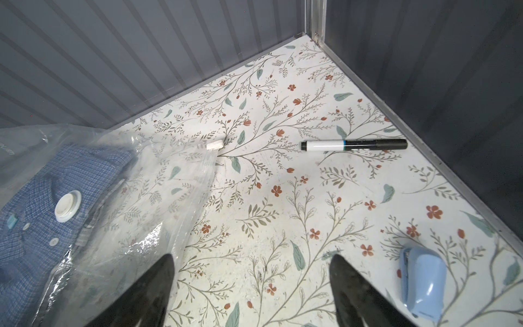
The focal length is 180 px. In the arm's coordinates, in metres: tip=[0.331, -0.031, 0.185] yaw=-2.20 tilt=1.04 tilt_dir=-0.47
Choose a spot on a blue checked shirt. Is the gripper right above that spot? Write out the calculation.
Blue checked shirt: pixel (84, 168)
Spot straight below the gripper: (290, 276)
Offset right in the image ≈ -0.378 m
Offset up in the image ≈ 0.168 m
Image right, in the arm's axes = (cos(yaw), sin(yaw)) = (cos(-2.20), sin(-2.20)) = (-0.589, -0.808)
Image up, in the arm's axes = (-sin(yaw), cos(yaw)) = (0.808, -0.589)
Move = offset right × image right + offset up × image up = -0.378 × (-0.589, -0.808) + 0.168 × (0.808, -0.589) = (0.358, 0.206) m
New position = tip + move = (0.331, -0.031) + (0.358, 0.206) = (0.689, 0.175) m
Distance to move = √(0.358² + 0.206²) = 0.413 m
Lined up (within 0.02 m)? 0.413 ≥ 0.02, so no
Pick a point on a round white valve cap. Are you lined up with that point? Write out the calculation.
Round white valve cap: pixel (68, 205)
Spot straight below the gripper: (290, 276)
Offset right in the image ≈ -0.372 m
Offset up in the image ≈ 0.099 m
Image right, in the arm's axes = (cos(yaw), sin(yaw)) = (cos(-2.20), sin(-2.20)) = (-0.589, -0.808)
Image up, in the arm's axes = (-sin(yaw), cos(yaw)) = (0.808, -0.589)
Move = offset right × image right + offset up × image up = -0.372 × (-0.589, -0.808) + 0.099 × (0.808, -0.589) = (0.299, 0.242) m
New position = tip + move = (0.331, -0.031) + (0.299, 0.242) = (0.630, 0.211) m
Distance to move = √(0.299² + 0.242²) = 0.385 m
Lined up (within 0.02 m)? 0.385 ≥ 0.02, so no
